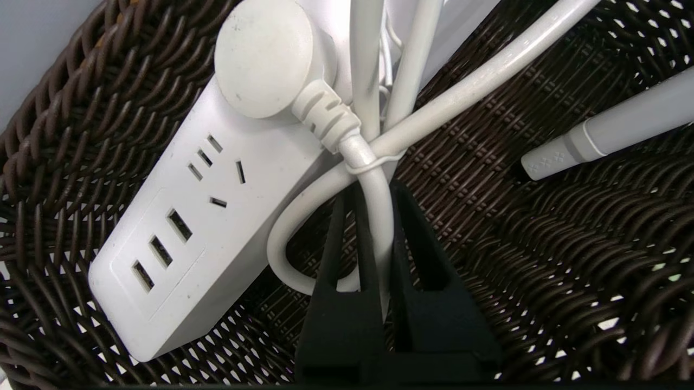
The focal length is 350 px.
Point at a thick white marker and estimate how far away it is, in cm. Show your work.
Position in the image: (612, 136)
Opposite edges: (604, 110), (624, 148)
Span in the image = sqrt((624 - 604)^2 + (148 - 110)^2) = 43 px
True span ≈ 1.5 cm
Depth = focal length * true span / span in the image = 350 * 1.5 / 43 = 12.2 cm
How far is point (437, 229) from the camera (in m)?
0.185
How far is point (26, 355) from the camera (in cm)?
12.9
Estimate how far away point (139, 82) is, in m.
0.133
